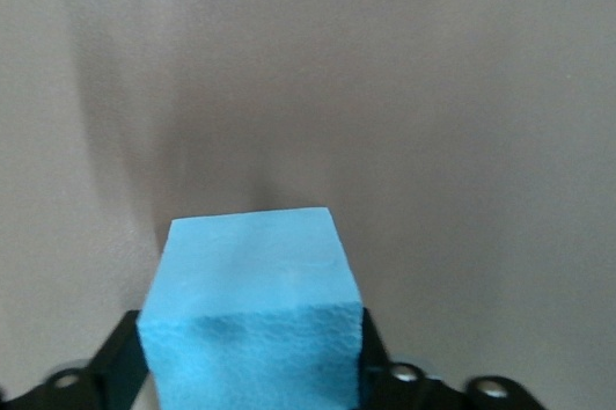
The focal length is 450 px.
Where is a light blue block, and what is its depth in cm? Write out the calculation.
Pixel: (249, 321)
Edges: (138, 322), (360, 322)
Apparent size = 360 − 138 = 222 px
True size ≈ 5.9 cm
Depth = focal length × true size / apparent size = 450 × 5.9 / 222 = 12.0 cm
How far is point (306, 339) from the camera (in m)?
0.122
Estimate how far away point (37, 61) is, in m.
0.148
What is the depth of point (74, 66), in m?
0.149
